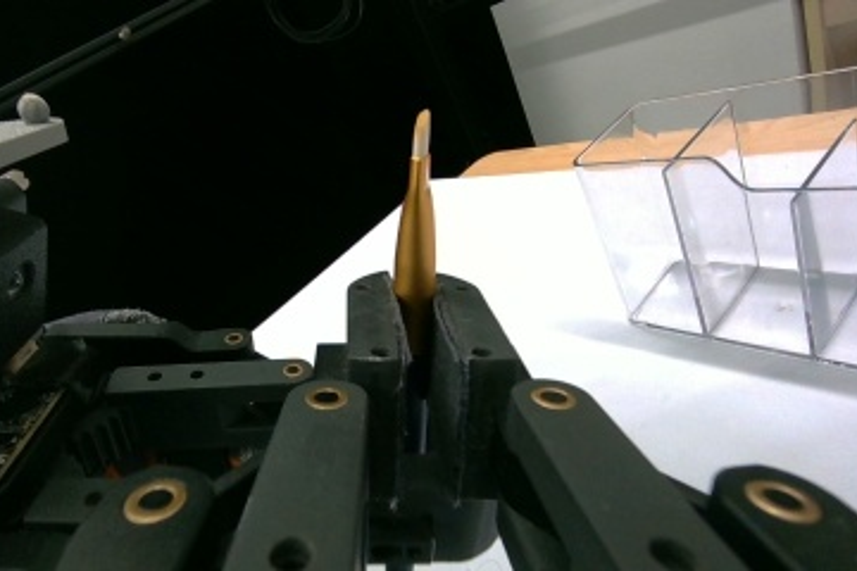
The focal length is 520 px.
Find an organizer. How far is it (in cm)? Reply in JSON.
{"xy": [722, 172], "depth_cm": 19.1}
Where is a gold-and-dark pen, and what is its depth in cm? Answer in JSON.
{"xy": [415, 279], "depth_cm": 10.8}
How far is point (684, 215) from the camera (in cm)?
21.4
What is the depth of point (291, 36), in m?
1.227
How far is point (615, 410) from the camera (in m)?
0.242
